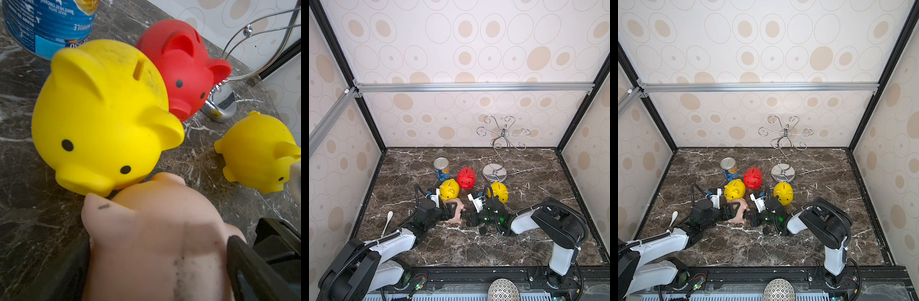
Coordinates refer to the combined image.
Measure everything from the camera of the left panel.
Needed: the hand-frame displacement taking the fingertips to the pink piggy bank at (158, 221). Answer in a sentence.

In the tool frame, the pink piggy bank at (158, 221) is offset from the fingertips by 0.1 cm right, 1.6 cm up and 0.2 cm forward.

